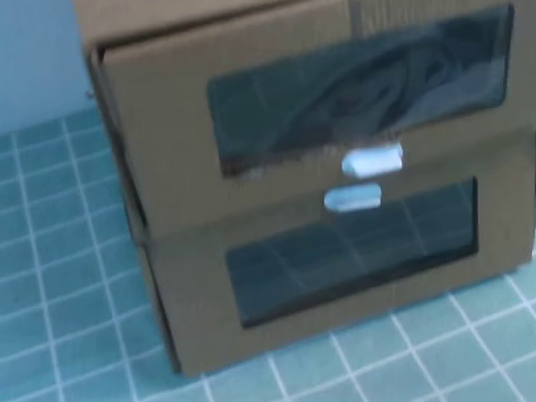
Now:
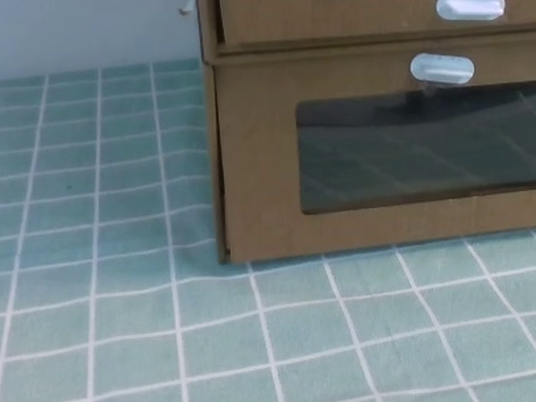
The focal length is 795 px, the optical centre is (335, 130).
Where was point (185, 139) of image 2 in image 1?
[115, 222]
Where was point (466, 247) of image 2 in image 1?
[392, 319]
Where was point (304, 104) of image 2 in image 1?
[232, 249]
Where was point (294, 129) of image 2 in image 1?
[225, 269]
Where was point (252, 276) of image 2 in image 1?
[206, 382]
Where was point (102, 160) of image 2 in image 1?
[40, 259]
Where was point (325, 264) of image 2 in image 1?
[270, 358]
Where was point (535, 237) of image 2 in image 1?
[450, 299]
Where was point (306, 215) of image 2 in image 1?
[246, 328]
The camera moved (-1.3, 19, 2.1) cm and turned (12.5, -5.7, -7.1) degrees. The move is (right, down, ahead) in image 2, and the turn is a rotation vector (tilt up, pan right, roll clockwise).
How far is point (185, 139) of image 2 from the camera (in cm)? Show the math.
Same point in image 1: (115, 222)
Lens distortion: small
Without the rotation = (115, 222) rotated by (-12.5, 5.7, 7.1) degrees = (169, 376)
Disparity in y = 376 - 139 = 237 px
Pixels from centre = 376 - 130 = 246 px
Depth = (focal length * move down - pixels from centre * move ahead) / disparity = (795 * 19 - 246 * 2.1) / 237 = (15105 - 516.6) / 237 = 14588.4 / 237 = 61.6 cm
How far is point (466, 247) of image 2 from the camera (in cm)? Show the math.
Same point in image 1: (392, 319)
Lens distortion: small
Without the rotation = (392, 319) rotated by (-12.5, 5.7, 7.1) degrees = (443, 530)
Disparity in y = 530 - 247 = 283 px
Pixels from centre = 530 - 130 = 400 px
Depth = (focal length * move down - pixels from centre * move ahead) / disparity = (795 * 19 - 400 * 2.1) / 283 = (15105 - 840) / 283 = 14265 / 283 = 50.4 cm
